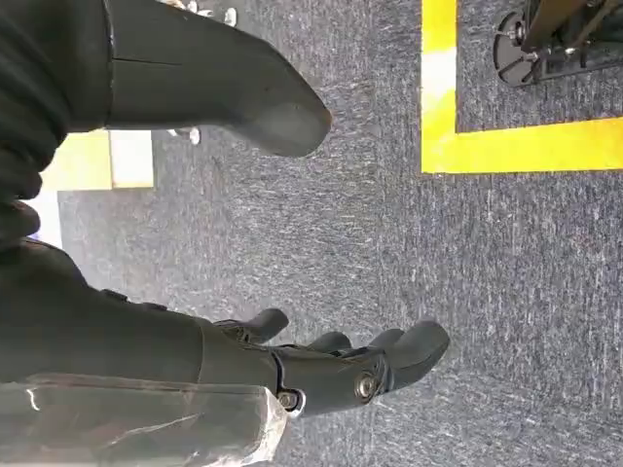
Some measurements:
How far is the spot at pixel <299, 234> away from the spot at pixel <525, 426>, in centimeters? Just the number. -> 57
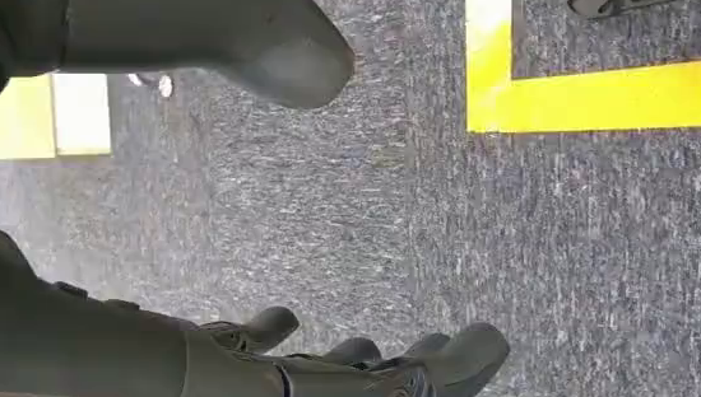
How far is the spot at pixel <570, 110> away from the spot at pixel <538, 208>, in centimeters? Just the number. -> 12
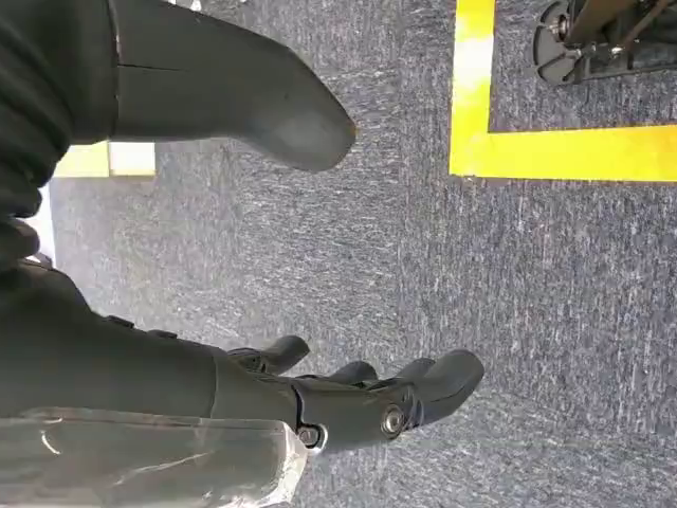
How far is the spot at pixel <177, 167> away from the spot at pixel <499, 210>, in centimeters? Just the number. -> 103
